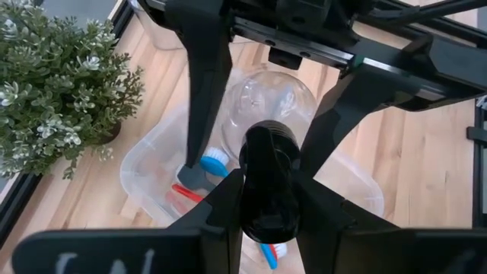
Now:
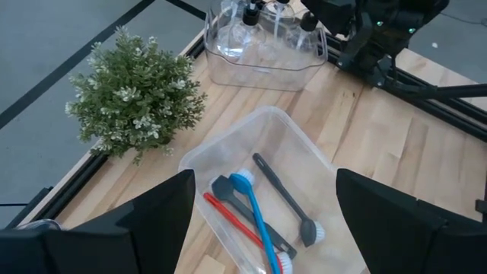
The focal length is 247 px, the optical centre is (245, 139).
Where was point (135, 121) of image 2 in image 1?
[39, 128]
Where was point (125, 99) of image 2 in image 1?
[4, 103]
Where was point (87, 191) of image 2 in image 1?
[30, 213]
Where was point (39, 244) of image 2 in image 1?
on the gripper
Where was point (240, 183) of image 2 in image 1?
[212, 166]
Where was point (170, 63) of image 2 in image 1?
[75, 35]
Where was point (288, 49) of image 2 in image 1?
out of view
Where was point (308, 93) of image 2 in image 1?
hidden
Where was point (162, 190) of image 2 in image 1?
on the gripper
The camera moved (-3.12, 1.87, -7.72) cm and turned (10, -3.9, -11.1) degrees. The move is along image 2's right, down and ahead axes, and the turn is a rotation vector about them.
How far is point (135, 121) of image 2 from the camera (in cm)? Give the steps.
In image 1: (39, 128)
Lens distortion: small
Corrected for the turn = (39, 128) rotated by (-10, 3.9, 11.1) degrees = (69, 135)
Disparity in x = 69 - 135 = -66 px
Pixels from centre = 69 - 245 = -176 px
Depth = (focal length * move right - pixels from centre * move ahead) / disparity = (247 * (-3.12) - (-176) * (-7.72)) / (-66) = (-770.64 - 1358.72) / (-66) = -2129.36 / (-66) = 32.3 cm
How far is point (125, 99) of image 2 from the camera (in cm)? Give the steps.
In image 1: (4, 103)
Lens distortion: small
Corrected for the turn = (4, 103) rotated by (-10, 3.9, 11.1) degrees = (46, 107)
Disparity in x = 46 - 125 = -79 px
Pixels from centre = 46 - 245 = -199 px
Depth = (focal length * move right - pixels from centre * move ahead) / disparity = (247 * (-3.12) - (-199) * (-7.72)) / (-79) = (-770.64 - 1536.28) / (-79) = -2306.92 / (-79) = 29.2 cm
